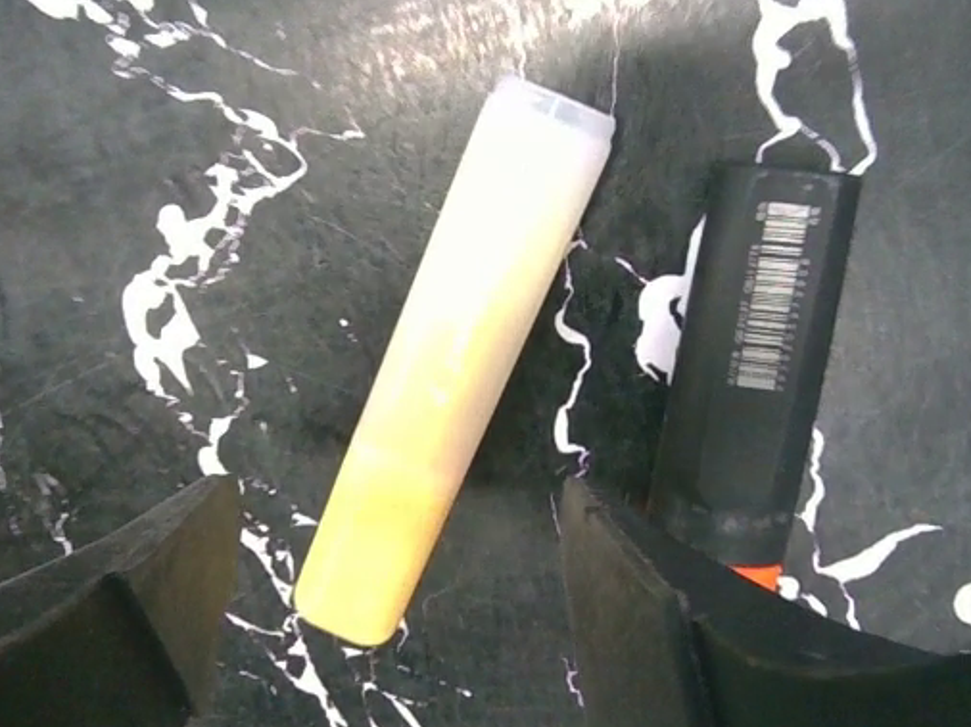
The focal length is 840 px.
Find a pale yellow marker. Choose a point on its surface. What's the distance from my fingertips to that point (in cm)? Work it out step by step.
Where the fingertips would meet: at (394, 494), depth ≈ 14.9 cm
Pale yellow marker: at (542, 139), depth ≈ 14.0 cm
Forward = object depth - fingertip depth = 14.0 - 14.9 = -0.9 cm
Right of the fingertips ≈ 2.5 cm
Down from the fingertips ≈ -6.1 cm
Straight-line distance = √(forward² + right² + down²) = √((-0.9)² + 2.5² + (-6.1)²) = 6.7 cm
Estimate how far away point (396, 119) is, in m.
0.16
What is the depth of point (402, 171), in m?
0.16
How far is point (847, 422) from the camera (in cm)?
16.1
